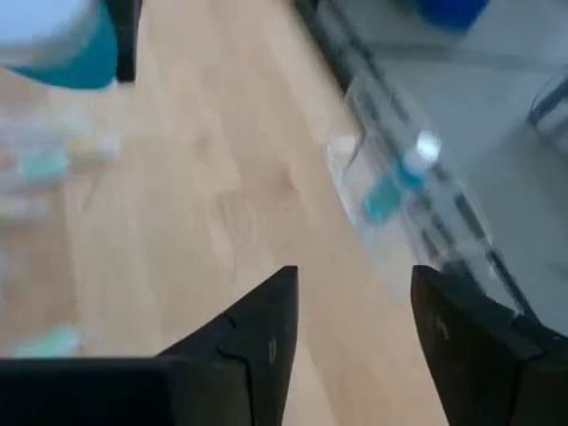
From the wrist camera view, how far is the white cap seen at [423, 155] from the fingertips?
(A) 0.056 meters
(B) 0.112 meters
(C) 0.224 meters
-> (C) 0.224 meters
